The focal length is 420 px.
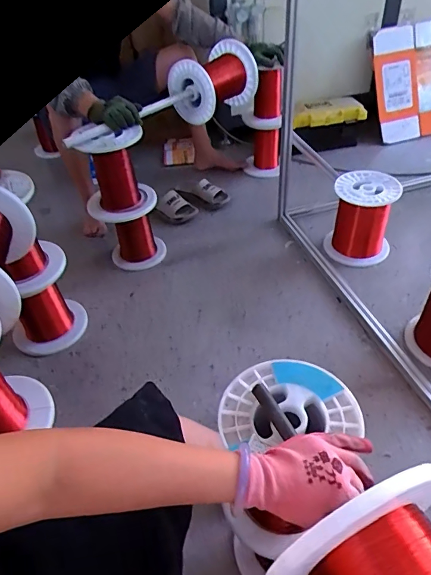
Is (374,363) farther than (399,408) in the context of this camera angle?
Yes

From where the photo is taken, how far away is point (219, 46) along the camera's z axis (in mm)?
1445

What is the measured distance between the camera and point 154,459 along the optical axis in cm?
38.3

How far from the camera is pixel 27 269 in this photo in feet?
3.537

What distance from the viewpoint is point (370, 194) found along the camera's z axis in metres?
1.240

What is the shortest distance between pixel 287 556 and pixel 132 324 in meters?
0.893

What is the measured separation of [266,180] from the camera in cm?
172.8

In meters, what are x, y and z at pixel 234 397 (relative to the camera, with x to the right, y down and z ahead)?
(0.024, 0.140, 0.528)

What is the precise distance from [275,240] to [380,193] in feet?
1.262

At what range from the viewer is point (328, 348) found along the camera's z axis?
1.116m

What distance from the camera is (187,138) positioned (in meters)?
2.049

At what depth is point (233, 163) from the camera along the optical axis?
89.87 inches

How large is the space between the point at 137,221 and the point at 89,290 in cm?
28.6

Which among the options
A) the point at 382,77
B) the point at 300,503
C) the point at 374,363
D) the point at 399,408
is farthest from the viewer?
the point at 382,77

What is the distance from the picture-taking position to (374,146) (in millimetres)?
1893

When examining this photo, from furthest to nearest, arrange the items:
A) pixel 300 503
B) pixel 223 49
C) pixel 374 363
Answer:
pixel 223 49, pixel 374 363, pixel 300 503

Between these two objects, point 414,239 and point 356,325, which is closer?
point 356,325

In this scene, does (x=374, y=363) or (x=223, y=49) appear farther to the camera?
(x=223, y=49)

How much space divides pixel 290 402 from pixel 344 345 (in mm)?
652

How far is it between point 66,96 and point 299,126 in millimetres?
950

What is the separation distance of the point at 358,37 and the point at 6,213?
1621 mm

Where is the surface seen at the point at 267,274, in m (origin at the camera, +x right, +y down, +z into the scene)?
(0.173, -0.045, 1.383)

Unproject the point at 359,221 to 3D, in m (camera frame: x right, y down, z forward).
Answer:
(0.451, -0.206, 1.299)
